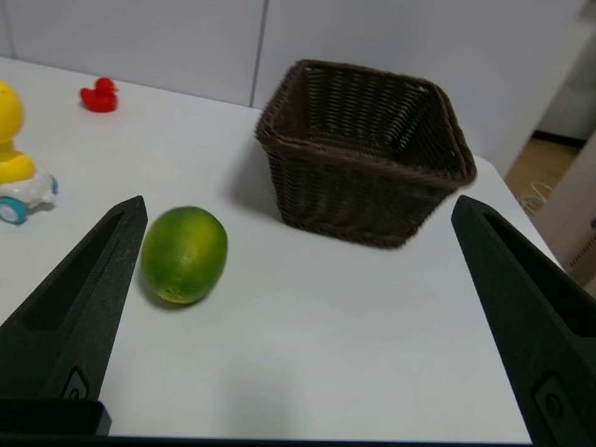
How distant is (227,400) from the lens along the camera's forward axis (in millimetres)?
257

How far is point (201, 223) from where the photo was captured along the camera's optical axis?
0.297m

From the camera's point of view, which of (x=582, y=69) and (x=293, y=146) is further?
(x=582, y=69)

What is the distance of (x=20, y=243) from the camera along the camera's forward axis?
32.0 cm

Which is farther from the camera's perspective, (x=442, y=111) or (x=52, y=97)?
(x=52, y=97)

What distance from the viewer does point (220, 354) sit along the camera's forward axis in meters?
0.283

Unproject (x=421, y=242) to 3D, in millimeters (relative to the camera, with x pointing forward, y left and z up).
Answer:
(453, -133, -21)

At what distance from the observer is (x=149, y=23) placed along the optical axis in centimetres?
58.4

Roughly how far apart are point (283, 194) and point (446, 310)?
7.17 inches

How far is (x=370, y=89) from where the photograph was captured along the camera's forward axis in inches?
22.79

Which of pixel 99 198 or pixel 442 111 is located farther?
pixel 442 111

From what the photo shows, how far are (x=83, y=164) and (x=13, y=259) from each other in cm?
15.6

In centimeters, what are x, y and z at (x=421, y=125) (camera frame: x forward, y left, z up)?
(53.9, -15.8, 12.6)

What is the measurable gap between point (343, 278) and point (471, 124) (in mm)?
420

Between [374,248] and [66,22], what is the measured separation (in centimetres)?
56.8

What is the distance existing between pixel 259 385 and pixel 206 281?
8.0cm

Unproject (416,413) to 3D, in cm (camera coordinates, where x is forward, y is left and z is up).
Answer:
(28.3, -8.1, -13.1)

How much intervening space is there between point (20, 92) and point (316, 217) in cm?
46.3

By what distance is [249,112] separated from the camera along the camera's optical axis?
2.086 ft

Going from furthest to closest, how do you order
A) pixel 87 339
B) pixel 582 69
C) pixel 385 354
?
pixel 582 69 > pixel 385 354 > pixel 87 339

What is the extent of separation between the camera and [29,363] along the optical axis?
66 millimetres

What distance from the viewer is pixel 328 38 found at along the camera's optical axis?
1.932ft

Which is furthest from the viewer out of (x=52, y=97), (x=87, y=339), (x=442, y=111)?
(x=52, y=97)
